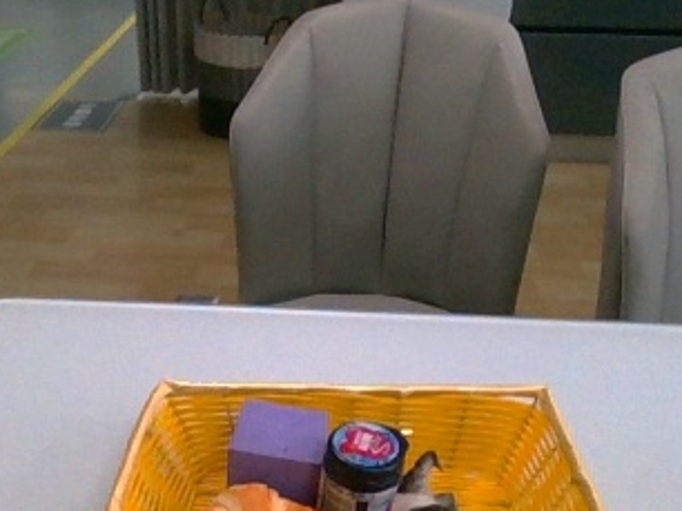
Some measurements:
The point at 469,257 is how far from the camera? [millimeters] 1258 mm
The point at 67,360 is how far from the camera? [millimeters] 780 mm
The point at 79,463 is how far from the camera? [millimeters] 642 mm
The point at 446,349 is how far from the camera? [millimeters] 820 mm
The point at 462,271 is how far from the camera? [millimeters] 1270 mm
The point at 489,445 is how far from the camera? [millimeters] 625 mm
